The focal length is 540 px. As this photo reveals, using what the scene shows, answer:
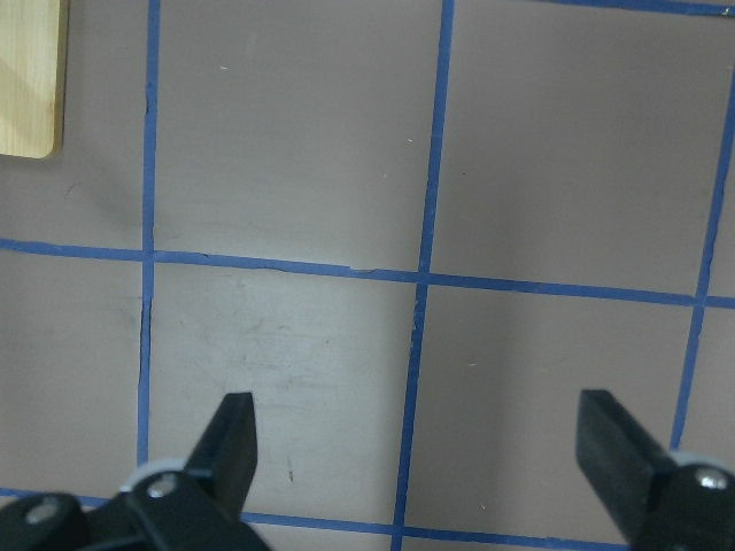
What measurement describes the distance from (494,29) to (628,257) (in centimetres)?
22.1

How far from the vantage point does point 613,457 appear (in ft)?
0.399

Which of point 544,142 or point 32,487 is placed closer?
point 544,142

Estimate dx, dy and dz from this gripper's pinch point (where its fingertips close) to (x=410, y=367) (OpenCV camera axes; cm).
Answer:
(1.8, 4.5, 31.5)

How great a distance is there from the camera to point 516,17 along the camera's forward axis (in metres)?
0.434

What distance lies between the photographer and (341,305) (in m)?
0.468

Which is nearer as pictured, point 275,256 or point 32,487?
point 275,256

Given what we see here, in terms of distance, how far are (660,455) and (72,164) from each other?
488 millimetres

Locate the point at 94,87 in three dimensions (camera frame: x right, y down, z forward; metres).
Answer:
(-0.236, -0.156, 0.448)

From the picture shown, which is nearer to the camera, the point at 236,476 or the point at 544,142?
the point at 236,476

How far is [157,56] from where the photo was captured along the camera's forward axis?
44.3cm

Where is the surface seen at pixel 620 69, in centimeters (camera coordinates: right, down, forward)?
(19.9, -16.7, 43.7)

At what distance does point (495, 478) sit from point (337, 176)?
1.000 ft

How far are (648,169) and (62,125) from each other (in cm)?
49.4

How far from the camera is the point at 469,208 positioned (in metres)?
0.455

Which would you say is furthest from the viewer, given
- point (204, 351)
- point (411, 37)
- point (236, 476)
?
point (204, 351)

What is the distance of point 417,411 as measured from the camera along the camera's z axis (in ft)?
1.575

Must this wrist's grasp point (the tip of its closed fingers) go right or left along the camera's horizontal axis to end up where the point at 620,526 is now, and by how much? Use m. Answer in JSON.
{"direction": "right", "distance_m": 0.042}

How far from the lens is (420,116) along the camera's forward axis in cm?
44.6

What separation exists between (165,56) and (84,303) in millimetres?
224

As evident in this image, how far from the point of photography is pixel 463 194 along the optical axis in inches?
17.85

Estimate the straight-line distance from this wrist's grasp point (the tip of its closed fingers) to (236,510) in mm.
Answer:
58

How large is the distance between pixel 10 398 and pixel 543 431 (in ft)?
1.584

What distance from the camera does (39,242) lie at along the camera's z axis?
46.6 centimetres

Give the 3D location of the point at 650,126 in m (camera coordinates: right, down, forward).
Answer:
(0.226, -0.121, 0.443)

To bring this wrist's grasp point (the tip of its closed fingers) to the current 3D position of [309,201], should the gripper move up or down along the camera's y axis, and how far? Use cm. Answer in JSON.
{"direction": "up", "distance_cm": 10.0}

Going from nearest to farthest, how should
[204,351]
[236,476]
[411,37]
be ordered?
[236,476], [411,37], [204,351]
